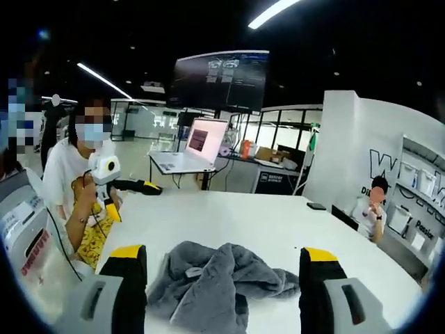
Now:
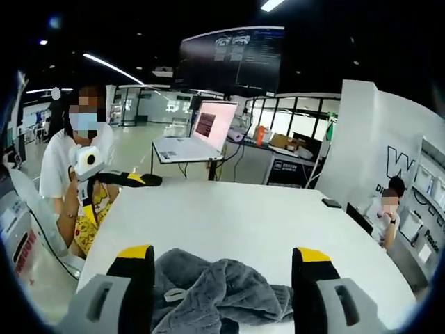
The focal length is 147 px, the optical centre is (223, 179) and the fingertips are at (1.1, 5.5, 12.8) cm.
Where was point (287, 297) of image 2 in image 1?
[283, 276]
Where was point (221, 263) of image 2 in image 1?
[227, 244]
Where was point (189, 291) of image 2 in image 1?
[205, 268]
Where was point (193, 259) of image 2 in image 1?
[202, 247]
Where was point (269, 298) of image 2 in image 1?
[268, 271]
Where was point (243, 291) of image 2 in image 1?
[246, 267]
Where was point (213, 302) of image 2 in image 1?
[228, 270]
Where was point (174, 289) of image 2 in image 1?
[192, 268]
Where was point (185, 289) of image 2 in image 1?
[201, 267]
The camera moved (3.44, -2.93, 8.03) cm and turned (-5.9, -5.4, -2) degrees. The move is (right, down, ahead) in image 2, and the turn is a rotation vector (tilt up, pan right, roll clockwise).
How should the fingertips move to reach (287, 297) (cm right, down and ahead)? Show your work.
In image 1: (283, 276)
Lens distortion: too large to triangulate
Depth ≈ 20.6 cm
Right of the camera ≈ 13.2 cm
Down from the camera ≈ 24.4 cm
Offset = (right, down, depth) - fingertips = (13.2, 24.4, 20.6) - (1.1, 5.5, 12.8) = (12.1, 18.9, 7.8) cm
Would the fingertips close on that exact spot? no
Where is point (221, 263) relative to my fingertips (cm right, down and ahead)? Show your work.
In image 1: (227, 244)
Lens distortion: too large to triangulate
Depth ≈ 20.8 cm
Right of the camera ≈ -0.4 cm
Down from the camera ≈ 13.6 cm
Offset = (right, down, depth) - fingertips = (-0.4, 13.6, 20.8) - (1.1, 5.5, 12.8) = (-1.5, 8.1, 8.0) cm
Would the fingertips close on that exact spot? no
